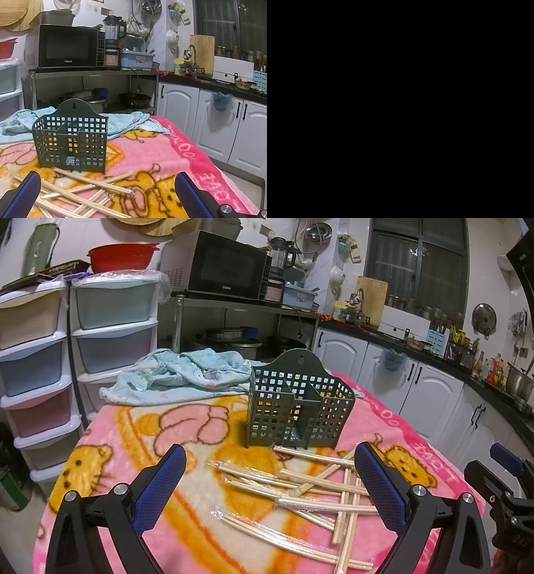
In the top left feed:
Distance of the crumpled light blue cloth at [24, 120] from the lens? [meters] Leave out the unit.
0.533
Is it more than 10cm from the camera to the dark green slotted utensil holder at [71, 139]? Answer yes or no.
yes
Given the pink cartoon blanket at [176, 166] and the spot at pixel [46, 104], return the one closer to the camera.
pink cartoon blanket at [176, 166]
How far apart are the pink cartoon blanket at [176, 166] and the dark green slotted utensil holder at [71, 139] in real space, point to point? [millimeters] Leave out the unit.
277
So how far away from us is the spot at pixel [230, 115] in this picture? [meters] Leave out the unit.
1.211
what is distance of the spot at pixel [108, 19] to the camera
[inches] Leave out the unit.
45.0
